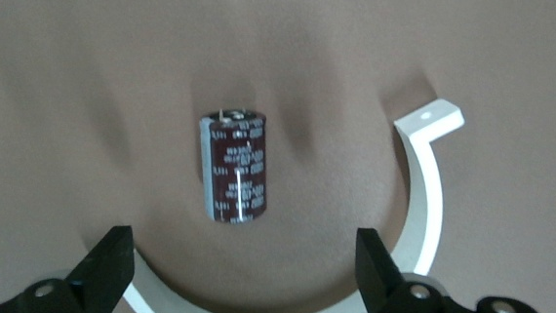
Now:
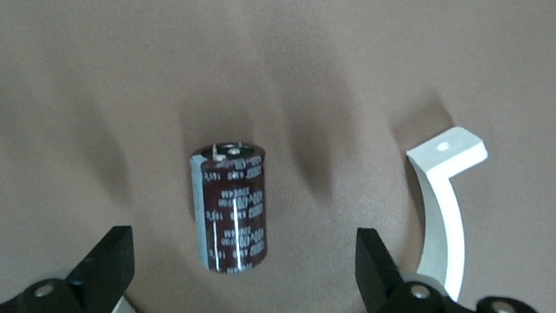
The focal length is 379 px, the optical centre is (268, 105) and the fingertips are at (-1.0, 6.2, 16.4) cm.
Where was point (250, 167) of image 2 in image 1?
[252, 128]
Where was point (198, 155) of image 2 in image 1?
[206, 117]
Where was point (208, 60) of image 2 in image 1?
[216, 35]
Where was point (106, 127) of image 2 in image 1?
[122, 94]
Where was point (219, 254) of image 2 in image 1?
[224, 205]
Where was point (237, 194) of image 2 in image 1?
[241, 152]
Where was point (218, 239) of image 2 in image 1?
[223, 191]
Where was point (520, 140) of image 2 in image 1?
[496, 111]
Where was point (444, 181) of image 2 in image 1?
[425, 145]
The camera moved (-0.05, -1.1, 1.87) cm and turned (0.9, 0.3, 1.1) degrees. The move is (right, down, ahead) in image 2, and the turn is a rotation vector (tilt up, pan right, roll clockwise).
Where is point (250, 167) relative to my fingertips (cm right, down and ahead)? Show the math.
In image 1: (252, 128)
Lens distortion: small
Without the rotation = (252, 128) rotated by (-0.9, -0.3, -1.1) degrees = (250, 134)
Disparity in y = 134 - 167 = -33 px
Pixels from centre = 134 - 105 = 29 px
Depth = (focal length × move down - pixels from centre × move ahead) / disparity = (379 × (-1.1) - 29 × 1.87) / (-33) = (-416.9 - 54.23) / (-33) = -471.13 / (-33) = 14.3 cm
Right of the camera = (x - centre x) × depth / focal length = (250 - 268) × 14.3 / 379 = -0.7 cm
Down from the camera = (y - centre y) × depth / focal length = (167 - 105) × 14.3 / 379 = 2.3 cm
From the fingertips = (right, down, depth) - fingertips = (-0.7, 2.3, 14.3) - (-1.0, 6.2, 16.4) = (0.3, -3.9, -2.1) cm
Between the fingers? no
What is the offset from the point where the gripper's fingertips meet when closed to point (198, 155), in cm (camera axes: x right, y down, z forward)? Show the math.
In image 1: (206, 117)
Lens distortion: small
Without the rotation = (206, 117) rotated by (-0.9, -0.3, -1.1) degrees = (204, 124)
Disparity in y = 124 - 155 = -31 px
Pixels from centre = 124 - 105 = 19 px
Depth = (focal length × move down - pixels from centre × move ahead) / disparity = (379 × (-1.1) - 19 × 1.87) / (-31) = (-416.9 - 35.53) / (-31) = -452.43 / (-31) = 14.6 cm
Right of the camera = (x - centre x) × depth / focal length = (198 - 268) × 14.6 / 379 = -2.7 cm
Down from the camera = (y - centre y) × depth / focal length = (155 - 105) × 14.6 / 379 = 1.9 cm
From the fingertips = (right, down, depth) - fingertips = (-2.7, 1.9, 14.6) - (-1.0, 6.2, 16.4) = (-1.7, -4.3, -1.8) cm
Between the fingers? no
